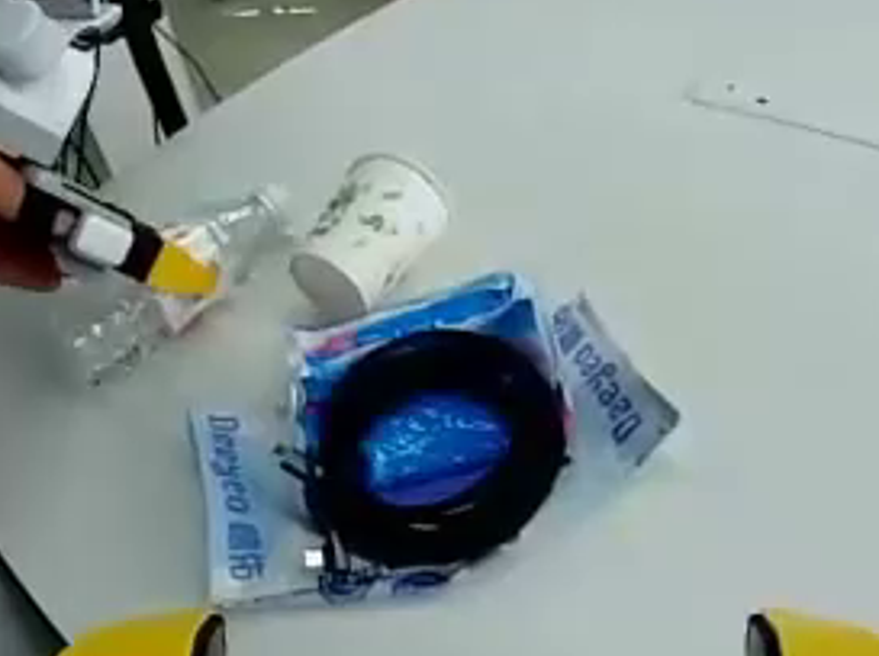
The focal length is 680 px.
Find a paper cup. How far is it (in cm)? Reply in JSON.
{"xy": [387, 210], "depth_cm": 36.6}
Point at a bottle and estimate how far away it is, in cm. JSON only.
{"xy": [107, 319], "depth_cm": 39.1}
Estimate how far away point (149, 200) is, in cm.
53.2
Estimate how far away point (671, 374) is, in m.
0.324
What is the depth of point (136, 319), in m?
0.384
